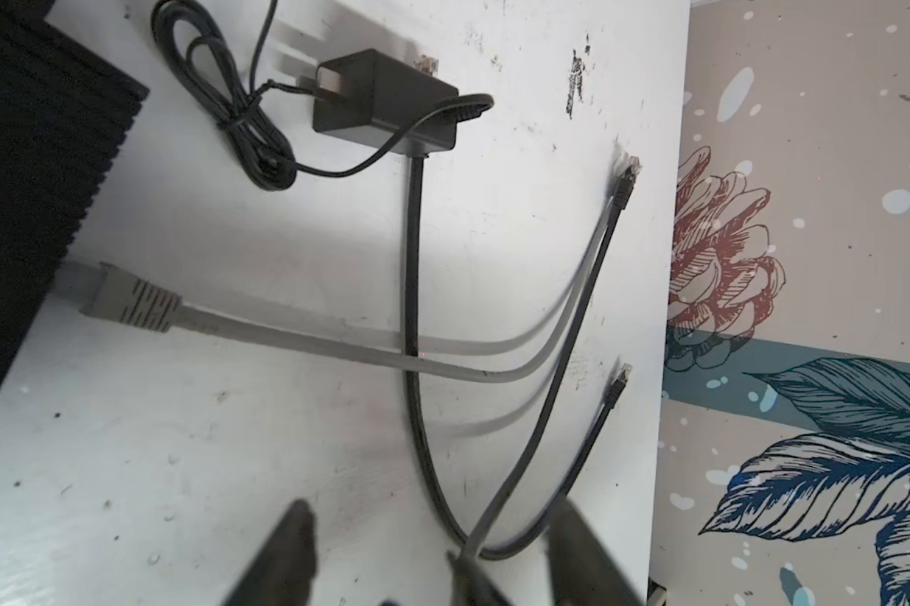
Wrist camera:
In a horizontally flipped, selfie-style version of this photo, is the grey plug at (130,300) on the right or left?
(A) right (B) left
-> (A) right
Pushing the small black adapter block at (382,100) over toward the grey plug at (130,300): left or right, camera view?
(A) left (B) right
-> (A) left
